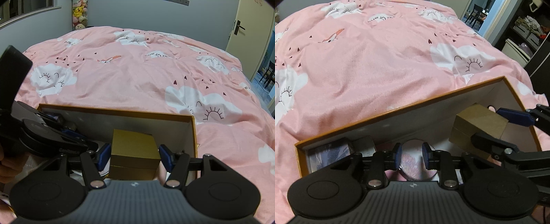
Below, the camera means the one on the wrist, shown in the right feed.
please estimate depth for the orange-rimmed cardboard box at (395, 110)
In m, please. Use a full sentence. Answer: From the lens, the orange-rimmed cardboard box at (395, 110) is about 0.12 metres away.
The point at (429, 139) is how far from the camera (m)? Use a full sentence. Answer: From the viewpoint of this photo, the point at (429, 139) is 0.23 metres away.
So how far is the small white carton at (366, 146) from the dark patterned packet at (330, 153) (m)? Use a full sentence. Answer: The distance of the small white carton at (366, 146) from the dark patterned packet at (330, 153) is about 0.05 metres.
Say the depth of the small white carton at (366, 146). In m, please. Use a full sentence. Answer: The estimated depth of the small white carton at (366, 146) from the camera is 0.15 metres.
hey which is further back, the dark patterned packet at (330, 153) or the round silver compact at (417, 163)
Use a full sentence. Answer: Of the pair the dark patterned packet at (330, 153) and the round silver compact at (417, 163), the one farther out is the round silver compact.
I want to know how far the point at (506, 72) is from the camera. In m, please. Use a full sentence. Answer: The point at (506, 72) sits 0.32 metres from the camera.
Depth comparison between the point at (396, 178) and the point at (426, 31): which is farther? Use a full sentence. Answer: Of the point at (396, 178) and the point at (426, 31), the camera is farther from the point at (426, 31).
